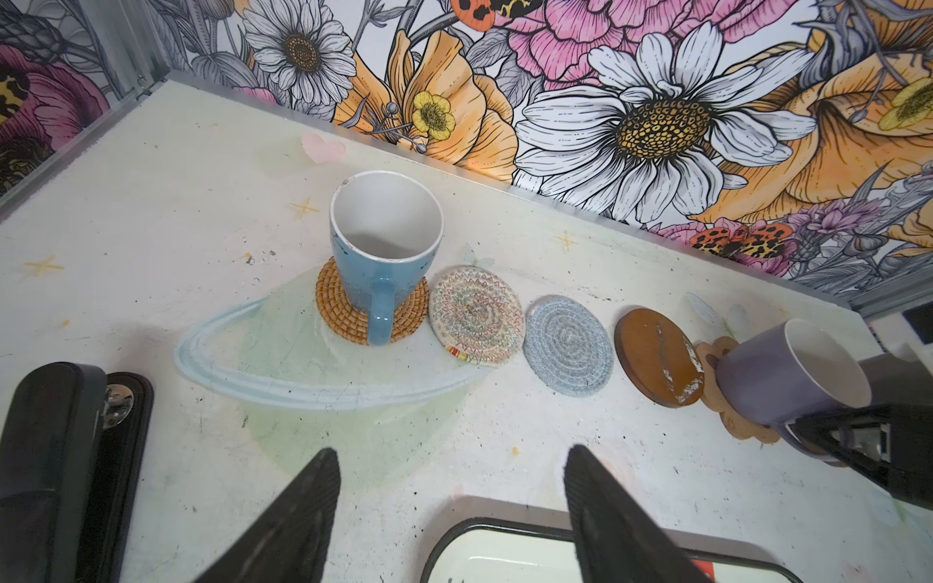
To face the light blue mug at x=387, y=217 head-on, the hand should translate 5.5 cm to the left and 0.8 cm up.
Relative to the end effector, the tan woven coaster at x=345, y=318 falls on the left.
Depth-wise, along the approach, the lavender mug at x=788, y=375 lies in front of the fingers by 18.2 cm.
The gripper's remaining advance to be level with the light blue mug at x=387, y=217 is 21.3 cm.
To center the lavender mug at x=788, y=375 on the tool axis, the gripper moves 33.0 cm to the right and 13.3 cm down.
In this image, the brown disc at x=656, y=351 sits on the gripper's right.
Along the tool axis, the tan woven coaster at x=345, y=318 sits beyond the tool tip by 19.3 cm.
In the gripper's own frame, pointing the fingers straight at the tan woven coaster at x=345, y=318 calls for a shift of 9.7 cm to the left and 7.5 cm down.
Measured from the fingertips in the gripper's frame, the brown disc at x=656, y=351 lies 23.7 cm to the right, 15.0 cm down and 24.0 cm forward.
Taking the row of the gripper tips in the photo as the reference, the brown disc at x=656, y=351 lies above it.
